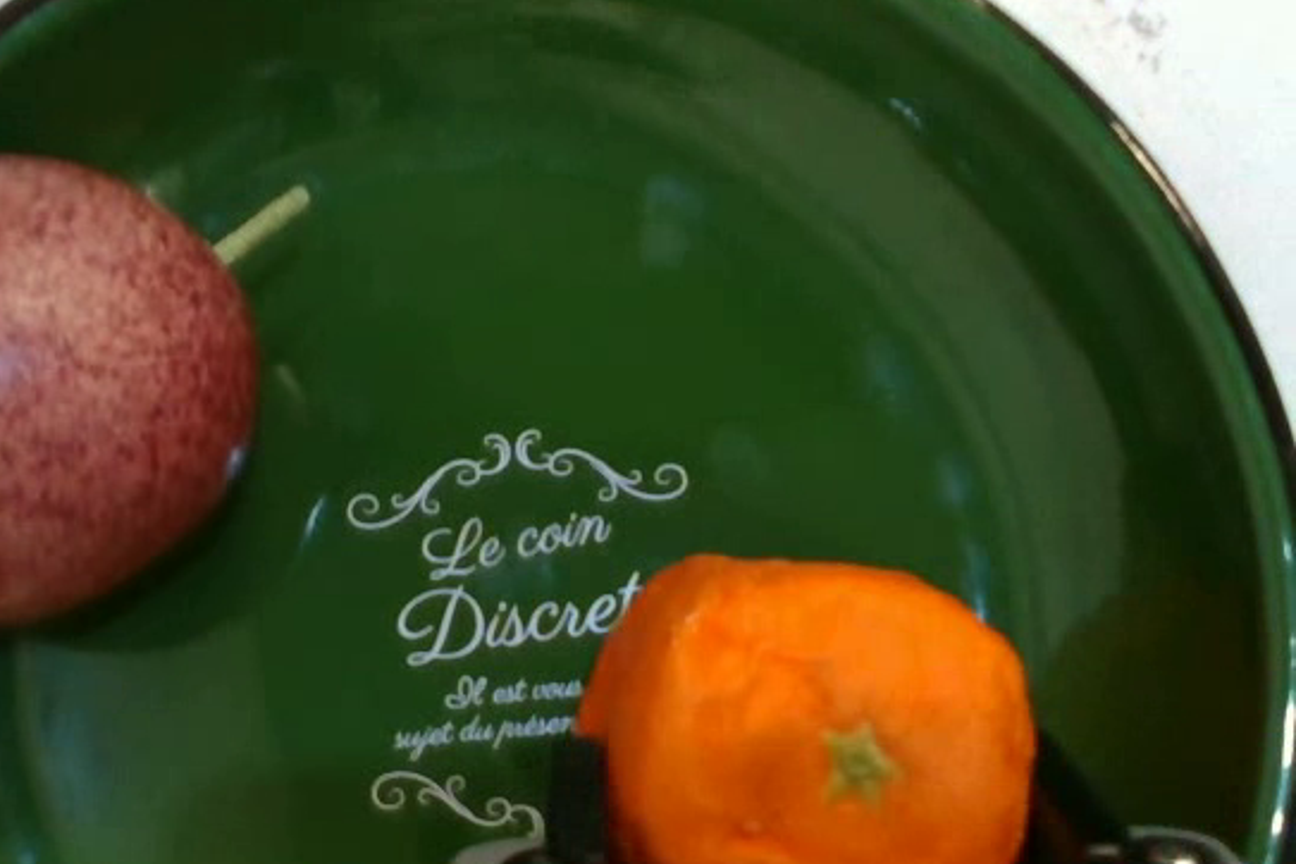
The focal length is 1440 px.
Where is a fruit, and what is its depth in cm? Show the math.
Pixel: (815, 729)
Endpoints: (607, 761), (1028, 803)
Size in pixels = sqrt((1028 - 607)**2 + (803 - 761)**2) = 423 px
True size ~ 4.7 cm
Depth = focal length * true size / size in pixels = 1440 * 4.7 / 423 = 16.0 cm
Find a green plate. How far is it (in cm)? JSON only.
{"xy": [657, 275], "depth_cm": 23.4}
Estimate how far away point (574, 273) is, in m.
0.234
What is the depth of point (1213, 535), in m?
0.209
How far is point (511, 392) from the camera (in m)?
0.233
